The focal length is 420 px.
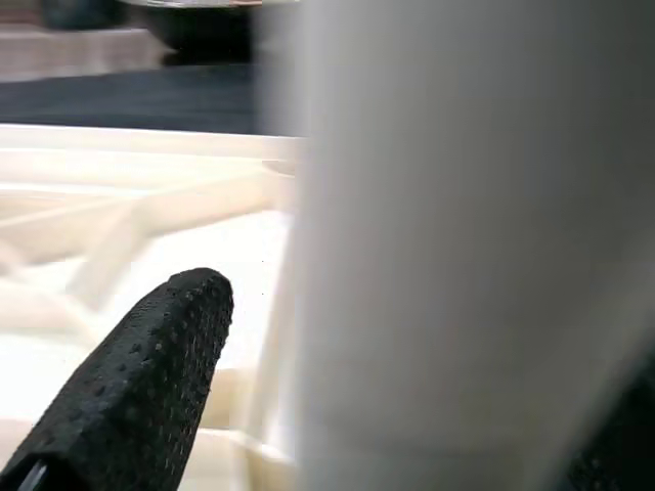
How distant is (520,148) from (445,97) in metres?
0.015

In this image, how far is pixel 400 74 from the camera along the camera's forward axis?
0.070m

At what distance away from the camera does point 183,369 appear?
71mm

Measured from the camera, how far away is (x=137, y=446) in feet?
0.193

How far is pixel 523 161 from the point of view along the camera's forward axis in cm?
6.9

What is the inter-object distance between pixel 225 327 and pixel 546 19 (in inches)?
3.30

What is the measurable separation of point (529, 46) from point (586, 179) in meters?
0.023

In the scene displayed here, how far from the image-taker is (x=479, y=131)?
0.069 m

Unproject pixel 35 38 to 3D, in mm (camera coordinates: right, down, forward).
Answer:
(-661, -460, 924)

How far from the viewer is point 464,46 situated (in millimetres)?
64

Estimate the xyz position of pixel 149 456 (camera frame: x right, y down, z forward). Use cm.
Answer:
(-2.7, 3.1, 6.1)

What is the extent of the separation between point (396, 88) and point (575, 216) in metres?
0.038

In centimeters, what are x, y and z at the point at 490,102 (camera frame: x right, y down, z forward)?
(2.5, -2.3, 6.6)

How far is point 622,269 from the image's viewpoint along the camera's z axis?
0.254 feet

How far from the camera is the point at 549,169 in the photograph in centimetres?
6.8

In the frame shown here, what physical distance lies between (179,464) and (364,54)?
76 millimetres

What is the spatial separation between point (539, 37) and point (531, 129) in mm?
13

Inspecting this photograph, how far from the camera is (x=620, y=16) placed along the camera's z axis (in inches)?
2.26
